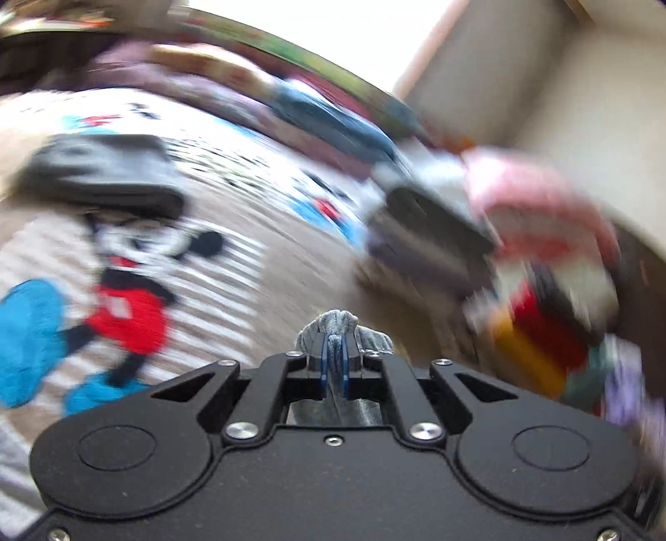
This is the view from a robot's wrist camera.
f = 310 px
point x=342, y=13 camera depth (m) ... 1.2
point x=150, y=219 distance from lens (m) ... 0.3
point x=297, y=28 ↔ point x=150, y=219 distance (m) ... 1.5
